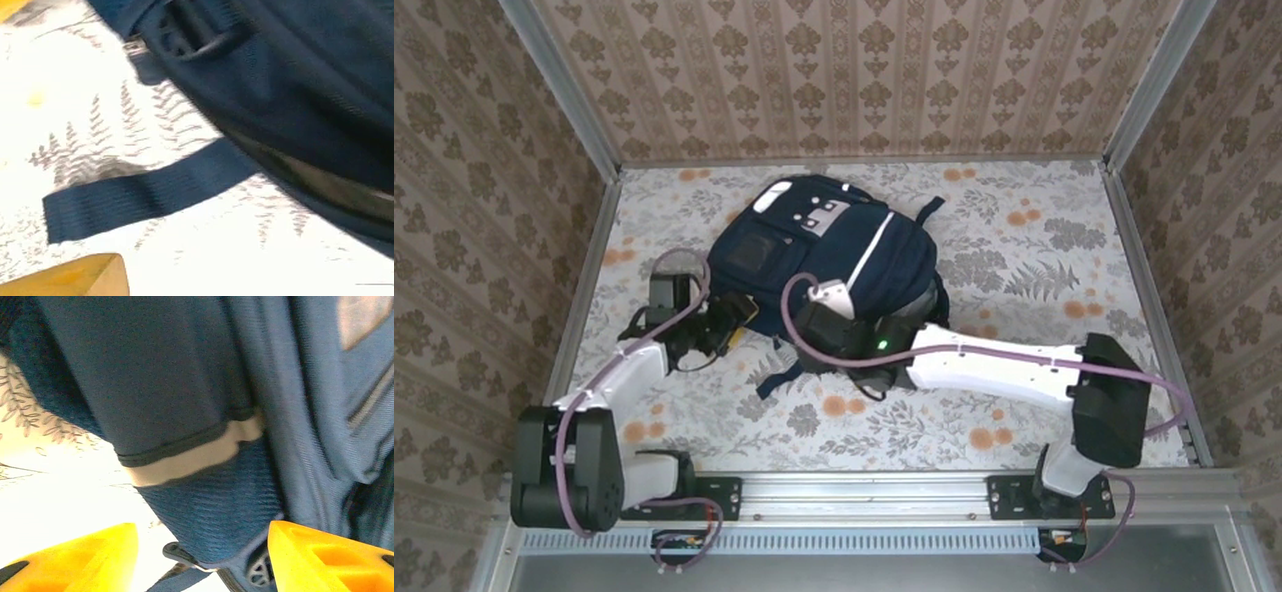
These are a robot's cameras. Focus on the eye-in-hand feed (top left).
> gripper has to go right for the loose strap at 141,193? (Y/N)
N
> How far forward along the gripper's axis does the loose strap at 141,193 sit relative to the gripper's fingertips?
Around 0.127 metres forward.
